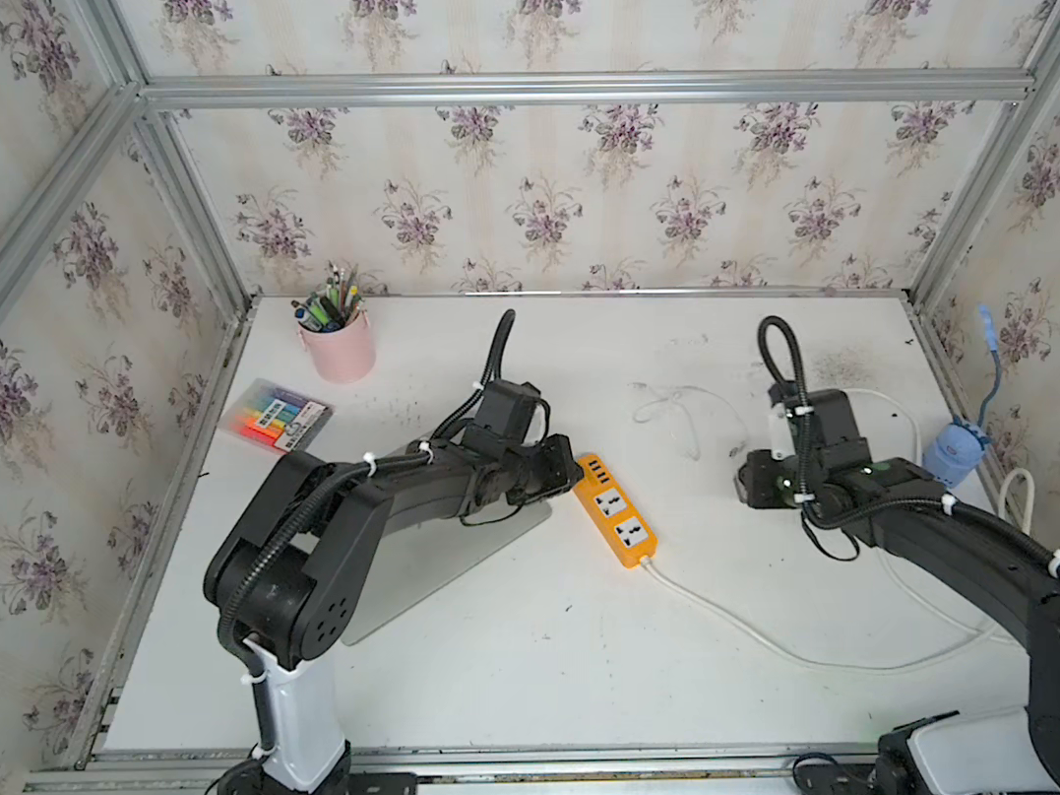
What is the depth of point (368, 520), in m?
0.507
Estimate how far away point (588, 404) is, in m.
1.078
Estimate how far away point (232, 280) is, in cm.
118.7
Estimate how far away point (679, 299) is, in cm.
124.0
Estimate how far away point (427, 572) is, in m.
0.899
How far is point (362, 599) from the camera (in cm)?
86.8
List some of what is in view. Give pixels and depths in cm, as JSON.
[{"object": "pink pen cup", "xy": [346, 355], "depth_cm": 104.3}, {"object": "white power strip cord", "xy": [654, 597], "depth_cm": 89.7}, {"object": "pens in cup", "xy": [340, 302], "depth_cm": 104.9}]
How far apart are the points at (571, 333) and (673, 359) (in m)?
0.176
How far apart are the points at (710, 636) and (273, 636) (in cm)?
54.3
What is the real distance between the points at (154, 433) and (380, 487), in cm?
61.4
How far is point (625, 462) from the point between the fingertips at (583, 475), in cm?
7.1
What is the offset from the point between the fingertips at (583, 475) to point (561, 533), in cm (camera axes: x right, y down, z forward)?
-2.9, 7.4, -1.3
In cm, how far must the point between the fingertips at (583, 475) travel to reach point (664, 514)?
11.9
